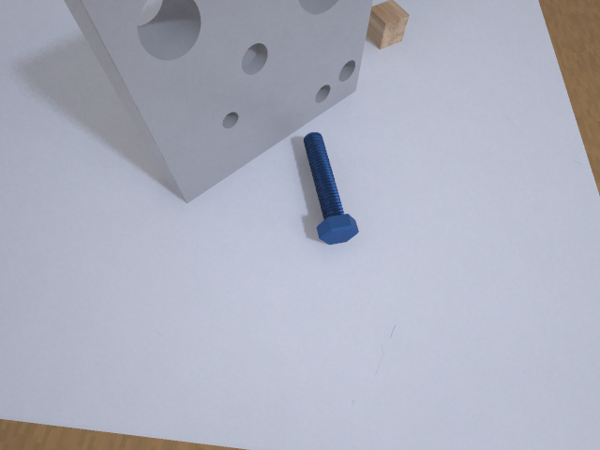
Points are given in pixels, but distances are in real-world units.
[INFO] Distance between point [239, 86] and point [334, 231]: 4.4 inches
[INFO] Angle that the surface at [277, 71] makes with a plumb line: 0 degrees
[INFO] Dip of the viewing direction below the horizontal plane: 63 degrees
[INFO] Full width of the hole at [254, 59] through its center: 0.8 inches
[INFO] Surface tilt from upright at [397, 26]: 0 degrees
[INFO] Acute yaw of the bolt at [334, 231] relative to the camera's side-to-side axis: 79 degrees
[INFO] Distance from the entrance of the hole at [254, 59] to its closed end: 0.4 inches
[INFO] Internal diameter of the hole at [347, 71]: 0.8 inches
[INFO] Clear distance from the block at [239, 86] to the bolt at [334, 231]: 0.7 inches
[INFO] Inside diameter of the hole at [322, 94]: 0.7 inches
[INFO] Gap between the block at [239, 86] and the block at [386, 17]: 2.3 inches
